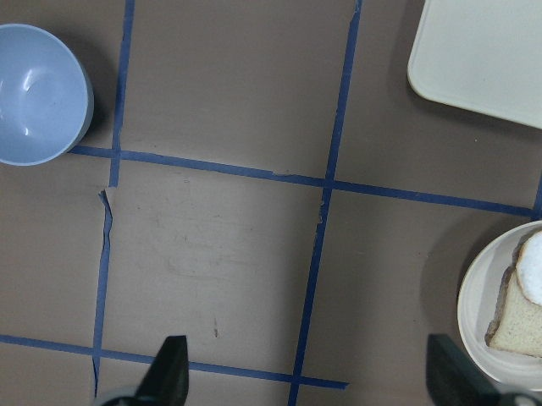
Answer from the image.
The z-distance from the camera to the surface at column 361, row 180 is 44.1 cm.
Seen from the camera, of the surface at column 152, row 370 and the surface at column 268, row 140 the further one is the surface at column 268, row 140.
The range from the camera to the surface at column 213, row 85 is 42.7 cm.
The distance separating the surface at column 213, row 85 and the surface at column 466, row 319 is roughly 38.8 cm.
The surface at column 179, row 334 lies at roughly 46.4 cm from the camera.
